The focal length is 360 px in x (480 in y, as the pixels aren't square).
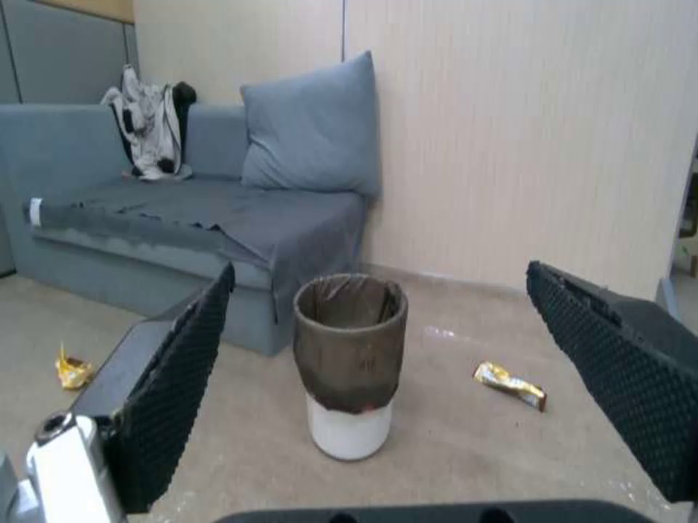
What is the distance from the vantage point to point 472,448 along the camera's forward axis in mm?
834

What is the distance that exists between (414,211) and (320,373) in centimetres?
106.6

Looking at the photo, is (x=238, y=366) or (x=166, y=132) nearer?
(x=238, y=366)

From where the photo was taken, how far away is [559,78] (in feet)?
4.476

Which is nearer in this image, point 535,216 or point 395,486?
point 395,486

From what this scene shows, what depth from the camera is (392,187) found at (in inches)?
66.38

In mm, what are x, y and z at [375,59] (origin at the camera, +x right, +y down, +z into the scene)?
(123, -695, 1580)

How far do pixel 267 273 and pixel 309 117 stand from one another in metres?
0.790

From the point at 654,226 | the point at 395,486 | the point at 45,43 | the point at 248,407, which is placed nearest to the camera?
the point at 395,486

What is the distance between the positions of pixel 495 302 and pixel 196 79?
1.735 metres

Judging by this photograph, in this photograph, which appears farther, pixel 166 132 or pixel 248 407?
pixel 166 132

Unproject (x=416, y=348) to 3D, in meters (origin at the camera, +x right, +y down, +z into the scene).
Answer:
(0.228, 0.202, 1.191)

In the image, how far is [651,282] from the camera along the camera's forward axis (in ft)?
4.637

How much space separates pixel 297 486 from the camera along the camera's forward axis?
2.414 feet

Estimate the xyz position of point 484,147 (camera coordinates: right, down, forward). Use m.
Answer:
(0.582, -0.386, 1.512)

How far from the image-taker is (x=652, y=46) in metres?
1.249

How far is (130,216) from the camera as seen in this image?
47.95 inches

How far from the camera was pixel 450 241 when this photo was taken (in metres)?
1.651

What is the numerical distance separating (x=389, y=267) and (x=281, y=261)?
2.790 ft

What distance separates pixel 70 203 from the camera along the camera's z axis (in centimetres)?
133.0

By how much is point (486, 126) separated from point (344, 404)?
1154 mm

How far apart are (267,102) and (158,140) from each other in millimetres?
616

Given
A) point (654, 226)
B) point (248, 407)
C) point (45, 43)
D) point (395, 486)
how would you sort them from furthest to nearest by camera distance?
point (45, 43) > point (654, 226) > point (248, 407) > point (395, 486)
